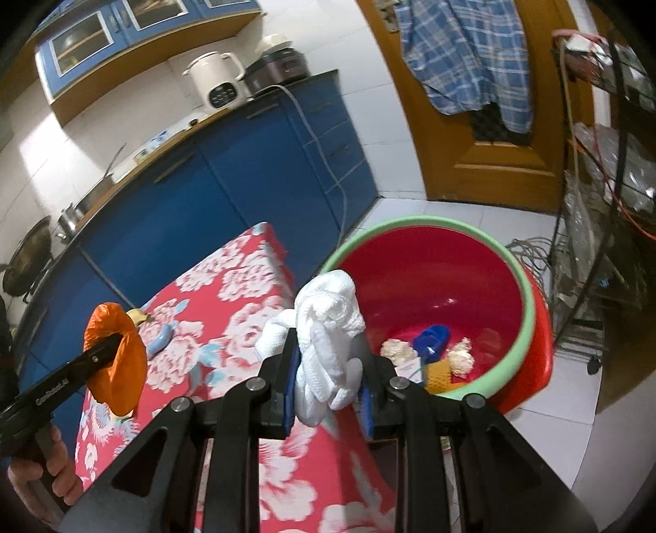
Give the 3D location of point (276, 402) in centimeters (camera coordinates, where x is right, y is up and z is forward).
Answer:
(-1.6, -4.2, 7.1)

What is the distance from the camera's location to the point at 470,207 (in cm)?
107.0

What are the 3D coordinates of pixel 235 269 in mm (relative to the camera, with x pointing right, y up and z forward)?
(-144, 3, 381)

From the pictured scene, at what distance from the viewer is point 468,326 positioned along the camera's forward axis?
0.376m

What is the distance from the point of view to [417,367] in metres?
0.366

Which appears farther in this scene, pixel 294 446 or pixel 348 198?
pixel 348 198

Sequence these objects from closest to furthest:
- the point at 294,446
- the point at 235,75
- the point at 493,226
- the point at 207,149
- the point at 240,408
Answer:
the point at 240,408 < the point at 294,446 < the point at 207,149 < the point at 235,75 < the point at 493,226

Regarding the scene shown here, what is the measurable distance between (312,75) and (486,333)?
134.1 cm

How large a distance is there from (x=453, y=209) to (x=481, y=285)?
972mm

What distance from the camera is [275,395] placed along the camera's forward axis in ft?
0.243

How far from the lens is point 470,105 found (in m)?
0.667

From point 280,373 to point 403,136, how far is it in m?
1.244

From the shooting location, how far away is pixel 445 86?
69.8 centimetres

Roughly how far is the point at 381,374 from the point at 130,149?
1.318 m

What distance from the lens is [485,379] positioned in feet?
0.480

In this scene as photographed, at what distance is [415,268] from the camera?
359mm

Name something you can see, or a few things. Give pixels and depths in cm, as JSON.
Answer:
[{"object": "red bin", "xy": [529, 299], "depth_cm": 17.7}]

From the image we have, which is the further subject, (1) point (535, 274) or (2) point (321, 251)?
(2) point (321, 251)
